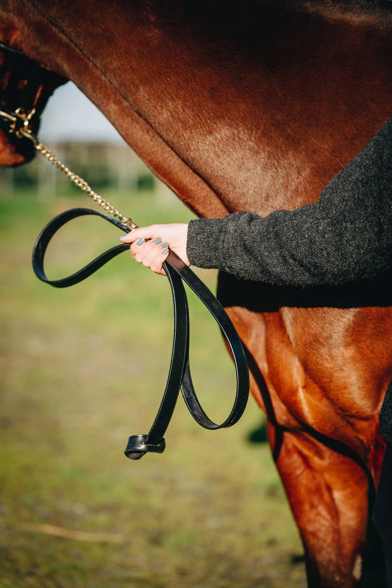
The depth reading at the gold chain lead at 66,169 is 47.5 in.
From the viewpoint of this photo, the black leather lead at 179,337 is 42.5 in away.
